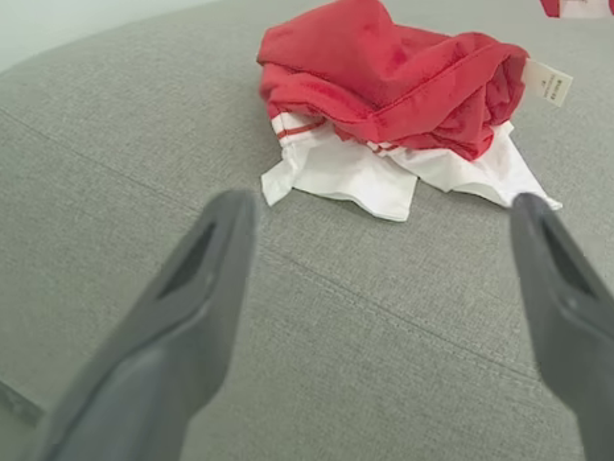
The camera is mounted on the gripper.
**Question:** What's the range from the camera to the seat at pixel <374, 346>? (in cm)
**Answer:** It's roughly 36 centimeters from the lens.

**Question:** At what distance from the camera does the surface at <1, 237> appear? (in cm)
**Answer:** It's 45 centimeters away.

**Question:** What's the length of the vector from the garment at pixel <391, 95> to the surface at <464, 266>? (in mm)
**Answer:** They're about 109 millimeters apart.

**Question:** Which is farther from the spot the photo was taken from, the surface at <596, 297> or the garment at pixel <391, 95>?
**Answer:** The garment at pixel <391, 95> is more distant.

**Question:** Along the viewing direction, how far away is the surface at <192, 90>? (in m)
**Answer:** Around 0.47 meters.

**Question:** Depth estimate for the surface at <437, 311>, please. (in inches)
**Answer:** 14 inches from the camera.

